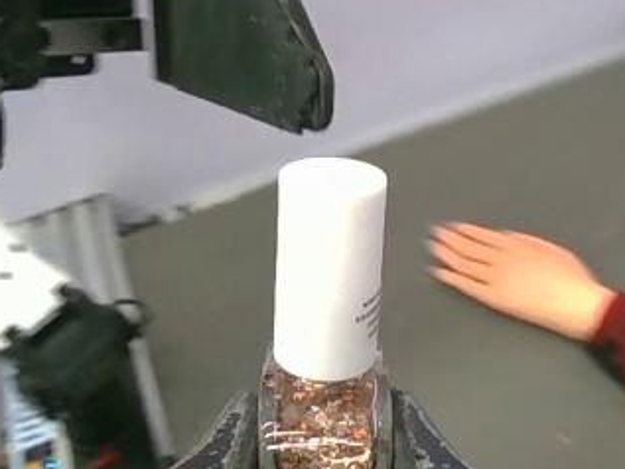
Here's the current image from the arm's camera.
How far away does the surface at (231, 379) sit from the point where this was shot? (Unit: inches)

26.2 in

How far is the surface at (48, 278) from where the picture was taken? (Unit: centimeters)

54.5 cm

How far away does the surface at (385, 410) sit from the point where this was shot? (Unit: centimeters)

12.0 cm

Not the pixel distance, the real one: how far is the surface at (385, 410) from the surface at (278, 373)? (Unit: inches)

0.7 in

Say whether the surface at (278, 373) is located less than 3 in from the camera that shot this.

No

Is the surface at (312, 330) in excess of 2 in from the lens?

Yes

